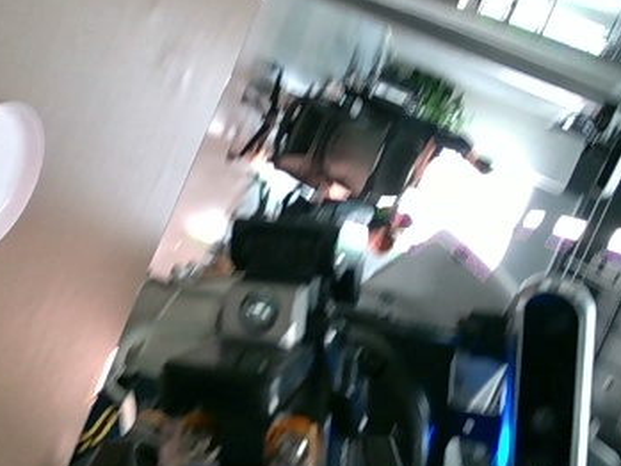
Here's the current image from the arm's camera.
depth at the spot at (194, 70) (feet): 4.1
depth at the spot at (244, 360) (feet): 0.5
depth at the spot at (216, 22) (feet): 4.1
